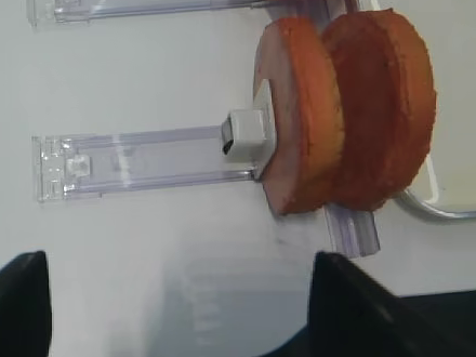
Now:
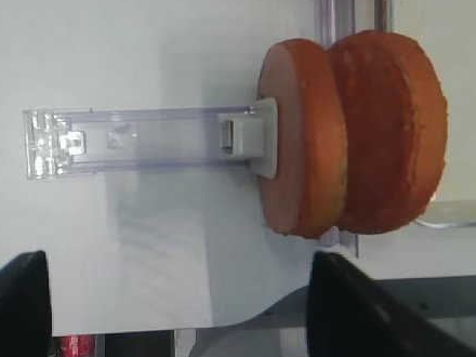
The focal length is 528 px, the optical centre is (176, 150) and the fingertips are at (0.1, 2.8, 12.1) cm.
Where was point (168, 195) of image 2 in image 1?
[175, 213]
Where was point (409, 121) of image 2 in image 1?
[392, 57]
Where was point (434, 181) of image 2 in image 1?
[429, 111]
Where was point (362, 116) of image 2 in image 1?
[351, 82]
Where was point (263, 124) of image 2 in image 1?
[260, 114]
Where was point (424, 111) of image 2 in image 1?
[403, 44]
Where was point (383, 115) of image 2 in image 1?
[368, 67]
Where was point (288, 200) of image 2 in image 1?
[287, 168]
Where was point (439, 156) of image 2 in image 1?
[428, 85]
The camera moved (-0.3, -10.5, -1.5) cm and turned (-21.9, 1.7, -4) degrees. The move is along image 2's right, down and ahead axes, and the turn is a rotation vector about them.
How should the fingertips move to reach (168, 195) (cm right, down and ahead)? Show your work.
Same point in image 1: (175, 213)
Lens distortion: small
Corrected for the turn = (175, 213) rotated by (21.9, -1.7, 4) degrees = (162, 7)
Parallax in y = 7 - 195 = -188 px
Pixels from centre = 7 - 150 = -143 px
Depth = (focal length * move down - pixels from centre * move ahead) / parallax = (528 * (-10.5) - (-143) * (-1.5)) / (-188) = (-5544 - 214.5) / (-188) = -5758.5 / (-188) = 30.6 cm
Right of the camera = (x - centre x) * depth / focal length = (168 - 176) * 30.6 / 528 = -0.5 cm
Down from the camera = (y - centre y) * depth / focal length = (195 - 150) * 30.6 / 528 = 2.6 cm
Offset = (right, down, depth) - fingertips = (-0.5, 2.6, 30.6) - (0.1, 2.8, 12.1) = (-0.6, -0.2, 18.5) cm
Between the fingers? no
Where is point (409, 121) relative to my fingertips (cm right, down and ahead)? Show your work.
Same point in image 1: (392, 57)
Lens distortion: small
Corrected for the turn = (392, 57) rotated by (21.9, -1.7, 4) degrees = (419, -157)
Parallax in y = -157 - 121 = -278 px
Pixels from centre = -157 - 150 = -307 px
Depth = (focal length * move down - pixels from centre * move ahead) / parallax = (528 * (-10.5) - (-307) * (-1.5)) / (-278) = (-5544 - 460.5) / (-278) = -6004.5 / (-278) = 21.6 cm
Right of the camera = (x - centre x) * depth / focal length = (409 - 176) * 21.6 / 528 = 9.5 cm
Down from the camera = (y - centre y) * depth / focal length = (121 - 150) * 21.6 / 528 = -1.2 cm
Offset = (right, down, depth) - fingertips = (9.5, -1.2, 21.6) - (0.1, 2.8, 12.1) = (9.4, -4.0, 9.5) cm
Between the fingers? no
